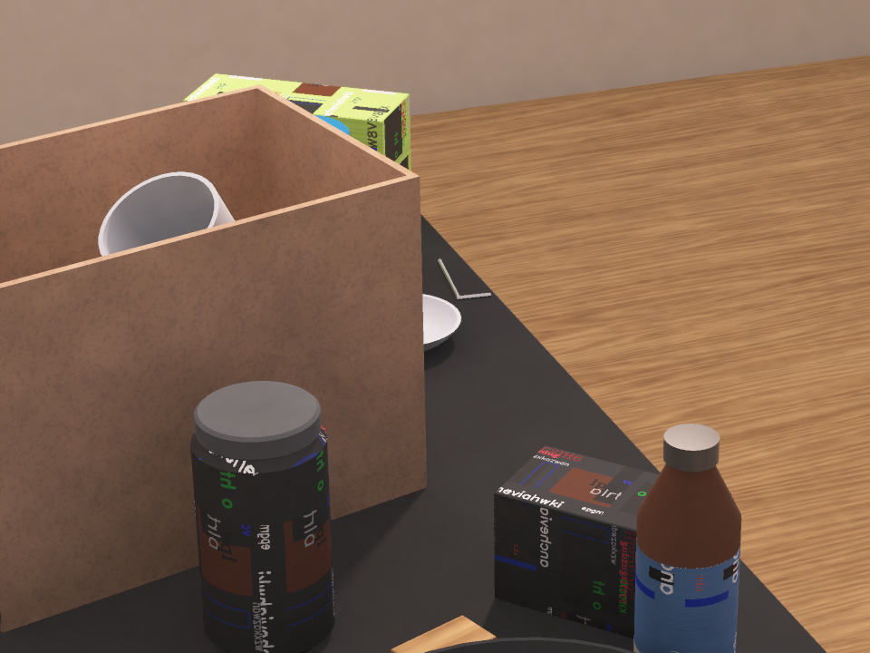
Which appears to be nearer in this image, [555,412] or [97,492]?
[97,492]

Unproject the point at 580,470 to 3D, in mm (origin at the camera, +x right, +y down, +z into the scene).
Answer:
(87, 86, 1413)

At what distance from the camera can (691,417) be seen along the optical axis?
3146 mm

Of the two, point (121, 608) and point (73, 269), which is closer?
point (73, 269)

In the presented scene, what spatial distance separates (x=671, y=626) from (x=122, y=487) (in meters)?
0.345

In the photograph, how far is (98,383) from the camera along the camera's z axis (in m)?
1.374

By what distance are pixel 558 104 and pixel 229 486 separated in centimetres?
294.7

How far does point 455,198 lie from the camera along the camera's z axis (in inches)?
150.77

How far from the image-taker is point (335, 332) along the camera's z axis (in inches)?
57.36

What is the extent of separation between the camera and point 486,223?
12.255 feet

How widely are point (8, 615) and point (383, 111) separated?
632mm

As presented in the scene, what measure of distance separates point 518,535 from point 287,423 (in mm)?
168

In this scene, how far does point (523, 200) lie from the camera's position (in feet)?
12.514

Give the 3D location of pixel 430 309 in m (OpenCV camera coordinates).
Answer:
(-0.003, -0.013, 1.759)

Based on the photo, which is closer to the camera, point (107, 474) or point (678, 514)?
point (678, 514)

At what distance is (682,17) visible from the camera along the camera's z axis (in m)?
4.250

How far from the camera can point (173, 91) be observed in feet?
13.156
